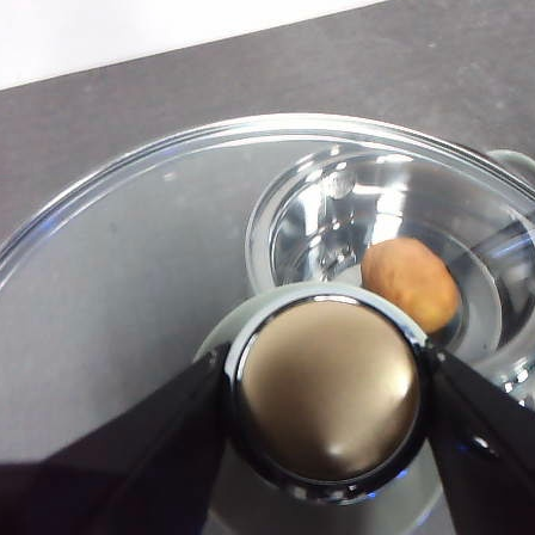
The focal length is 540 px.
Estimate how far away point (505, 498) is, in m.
0.08
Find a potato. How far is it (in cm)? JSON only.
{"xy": [401, 269], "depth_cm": 43.1}
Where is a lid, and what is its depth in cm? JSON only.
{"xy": [100, 299], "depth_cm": 52.2}
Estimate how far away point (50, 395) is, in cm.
47.4
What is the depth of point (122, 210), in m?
0.57
